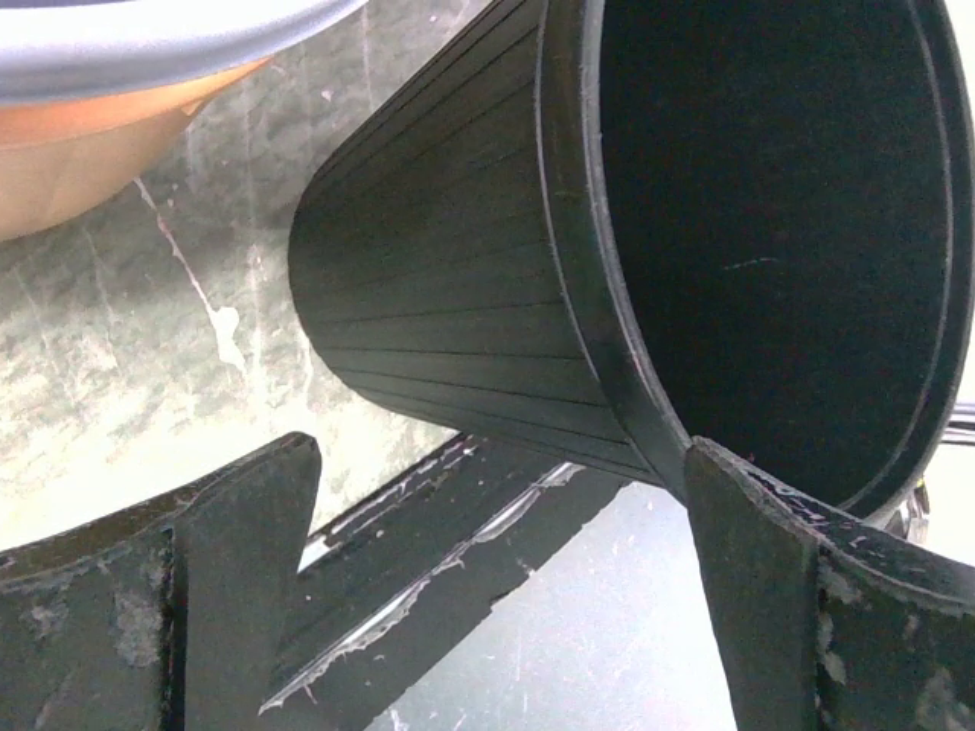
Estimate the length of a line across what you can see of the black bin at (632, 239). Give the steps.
Actual span ≈ 33.0 cm
Edges: (290, 258), (974, 258)
Apparent span = 974 - 290 = 684 px
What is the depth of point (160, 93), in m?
0.099
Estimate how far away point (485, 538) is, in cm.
44.6
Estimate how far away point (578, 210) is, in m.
0.151
